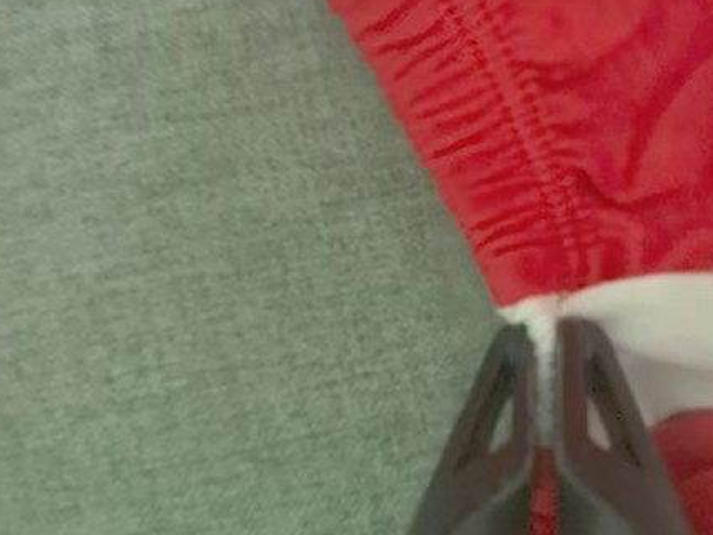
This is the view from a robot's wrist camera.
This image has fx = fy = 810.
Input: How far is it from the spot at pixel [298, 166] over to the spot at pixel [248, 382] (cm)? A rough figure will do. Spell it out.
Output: three centimetres
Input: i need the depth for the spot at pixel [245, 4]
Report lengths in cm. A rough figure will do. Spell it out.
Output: twelve centimetres
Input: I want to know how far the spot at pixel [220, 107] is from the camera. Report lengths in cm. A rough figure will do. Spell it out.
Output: twelve centimetres
